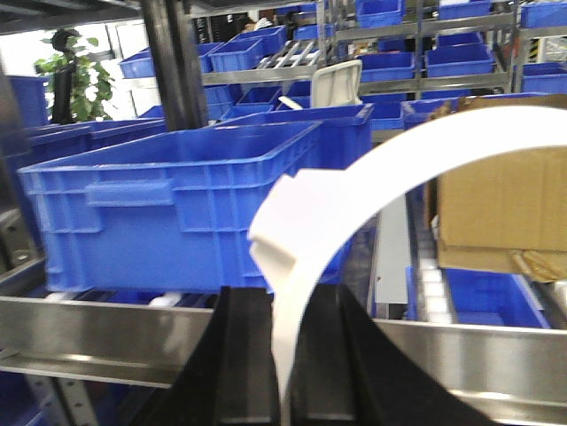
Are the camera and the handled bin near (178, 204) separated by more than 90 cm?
No.
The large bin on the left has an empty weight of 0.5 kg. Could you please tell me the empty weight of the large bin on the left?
The large bin on the left weighs 0.5 kg when empty.
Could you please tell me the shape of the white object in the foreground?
A curved arc
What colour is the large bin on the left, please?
The large bin on the left is blue.
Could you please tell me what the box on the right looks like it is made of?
The box on the right looks like it is made of cardboard.
